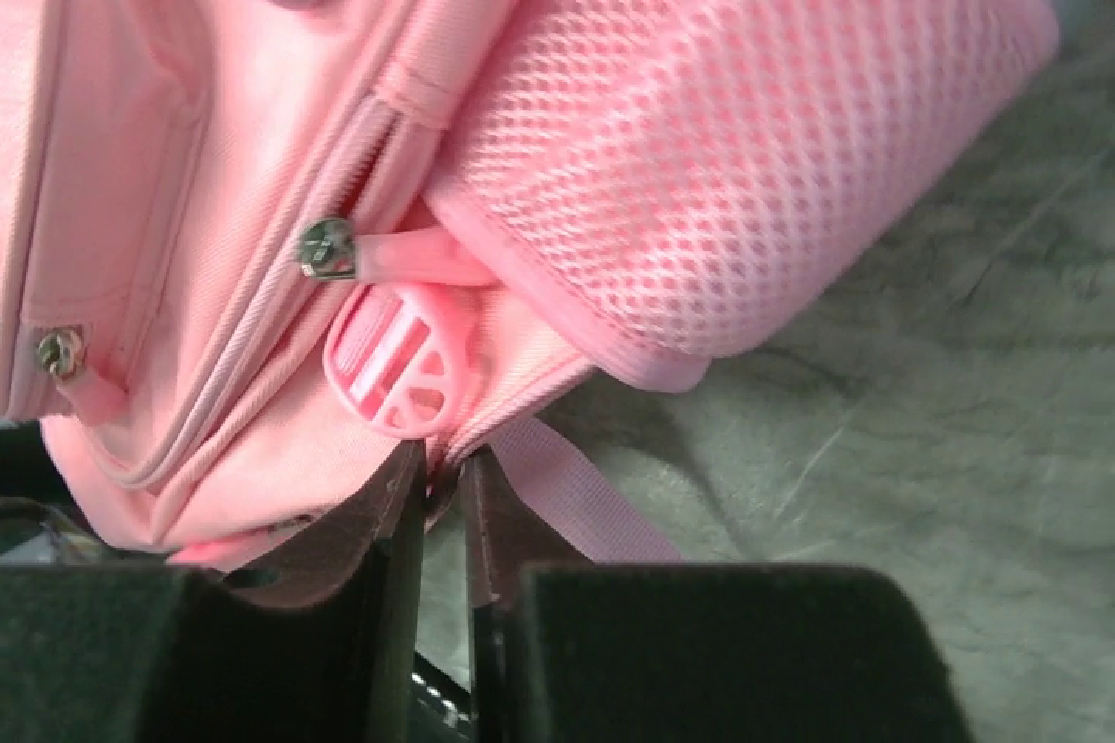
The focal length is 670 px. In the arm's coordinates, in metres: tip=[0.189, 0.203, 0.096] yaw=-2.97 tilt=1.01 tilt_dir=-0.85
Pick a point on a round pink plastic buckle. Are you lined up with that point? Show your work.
Round pink plastic buckle: pixel (397, 359)
Spot straight below the gripper: (627, 414)
Offset right in the image ≈ 0.002 m
Offset up in the image ≈ 0.021 m
Image right, in the arm's axes = (cos(yaw), sin(yaw)) = (cos(-2.97), sin(-2.97)) = (-0.985, -0.171)
Image up, in the arm's axes = (-sin(yaw), cos(yaw)) = (0.171, -0.985)
Move = offset right × image right + offset up × image up = 0.002 × (-0.985, -0.171) + 0.021 × (0.171, -0.985) = (0.002, -0.021) m
Goal = tip + move = (0.189, 0.203) + (0.002, -0.021) = (0.191, 0.182) m
Distance to move = √(0.002² + (-0.021)²) = 0.021 m
Lined up (within 0.02 m)? 0.021 ≥ 0.02, so no
